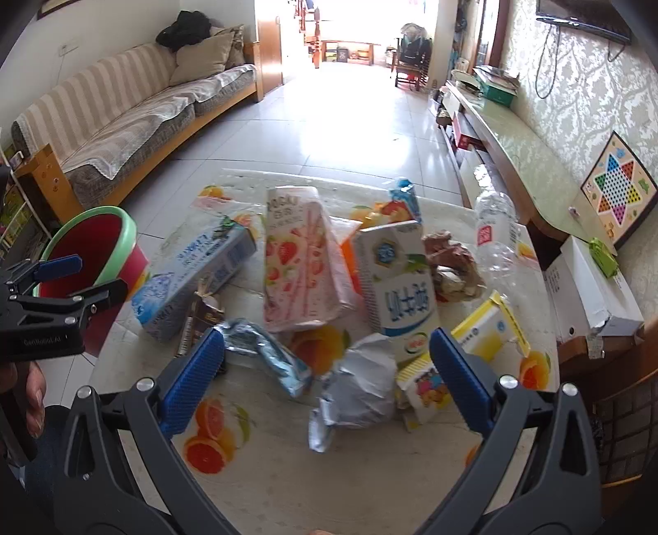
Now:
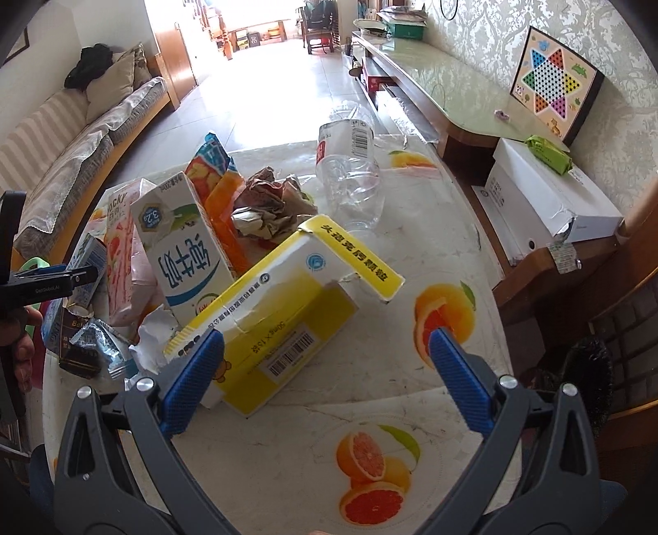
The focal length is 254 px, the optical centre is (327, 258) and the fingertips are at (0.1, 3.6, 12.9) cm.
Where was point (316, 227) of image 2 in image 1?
[498, 301]
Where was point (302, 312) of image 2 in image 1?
[490, 358]
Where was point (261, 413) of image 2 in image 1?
[422, 429]
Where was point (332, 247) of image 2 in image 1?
[507, 317]
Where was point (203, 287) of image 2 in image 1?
[417, 327]
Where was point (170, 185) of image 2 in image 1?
[406, 230]
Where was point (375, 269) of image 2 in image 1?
[521, 336]
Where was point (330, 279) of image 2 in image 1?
[505, 339]
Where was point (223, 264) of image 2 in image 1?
[436, 312]
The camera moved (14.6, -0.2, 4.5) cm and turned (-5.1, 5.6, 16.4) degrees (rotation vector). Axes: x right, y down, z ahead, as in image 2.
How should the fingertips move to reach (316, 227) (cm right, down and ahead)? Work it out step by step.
In image 1: (498, 301)
Lens distortion: too large to triangulate
Depth by eye ≈ 16.0 cm
Right of the camera = (x − centre x) × depth ÷ focal length = (316 − 327) × 16.0 ÷ 254 = -0.7 cm
Down from the camera = (y − centre y) × depth ÷ focal length = (227 − 258) × 16.0 ÷ 254 = -2.0 cm
Offset = (right, down, depth) − fingertips = (-0.7, -2.0, 16.0) − (0.1, 3.6, 12.9) = (-0.8, -5.6, 3.1) cm
Is that point where the fingertips would close? no
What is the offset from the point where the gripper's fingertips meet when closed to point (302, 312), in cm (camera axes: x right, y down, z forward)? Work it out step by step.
In image 1: (490, 358)
Lens distortion: too large to triangulate
Depth by eye ≈ 13.7 cm
Right of the camera = (x − centre x) × depth ÷ focal length = (302 − 327) × 13.7 ÷ 254 = -1.3 cm
Down from the camera = (y − centre y) × depth ÷ focal length = (312 − 258) × 13.7 ÷ 254 = 2.9 cm
Offset = (right, down, depth) − fingertips = (-1.3, 2.9, 13.7) − (0.1, 3.6, 12.9) = (-1.4, -0.7, 0.8) cm
Is that point where the fingertips would close? maybe
